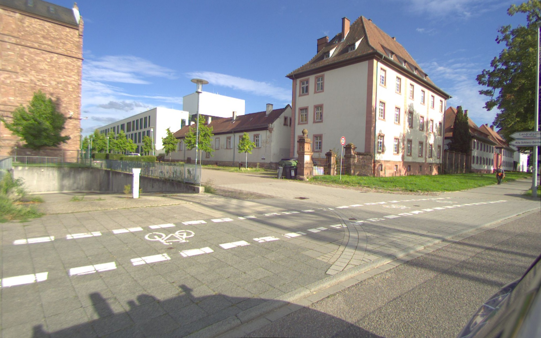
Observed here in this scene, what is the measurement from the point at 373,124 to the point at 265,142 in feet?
51.4

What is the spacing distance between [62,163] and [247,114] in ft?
87.3

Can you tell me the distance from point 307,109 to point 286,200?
24.9 meters

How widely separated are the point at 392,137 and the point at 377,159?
3.88m

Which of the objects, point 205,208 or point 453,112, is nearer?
point 205,208

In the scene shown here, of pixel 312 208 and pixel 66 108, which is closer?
pixel 312 208

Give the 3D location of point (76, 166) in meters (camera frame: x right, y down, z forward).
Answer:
(-18.49, 0.07, 27.21)

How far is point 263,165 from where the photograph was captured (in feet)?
128

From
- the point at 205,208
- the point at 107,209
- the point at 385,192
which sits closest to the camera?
the point at 107,209

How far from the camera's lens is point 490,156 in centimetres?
6486

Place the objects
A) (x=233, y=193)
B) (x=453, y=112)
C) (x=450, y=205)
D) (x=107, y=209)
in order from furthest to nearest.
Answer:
1. (x=453, y=112)
2. (x=233, y=193)
3. (x=450, y=205)
4. (x=107, y=209)

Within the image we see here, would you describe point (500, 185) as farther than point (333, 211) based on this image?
Yes

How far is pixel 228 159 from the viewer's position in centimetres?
4566

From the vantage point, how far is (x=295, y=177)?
69.1 feet

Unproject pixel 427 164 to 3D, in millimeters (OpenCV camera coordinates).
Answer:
(21509, -193, 37342)

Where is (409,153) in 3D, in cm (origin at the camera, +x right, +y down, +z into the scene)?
(1690, -143, 3316)

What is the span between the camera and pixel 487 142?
62.0 meters

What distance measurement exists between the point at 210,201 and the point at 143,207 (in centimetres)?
208

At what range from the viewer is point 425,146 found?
3673cm

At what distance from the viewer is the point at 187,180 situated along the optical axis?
12.8 meters

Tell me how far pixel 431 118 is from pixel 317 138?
17551mm

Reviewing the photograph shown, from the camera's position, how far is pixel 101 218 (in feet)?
20.4

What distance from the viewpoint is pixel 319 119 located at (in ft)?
105
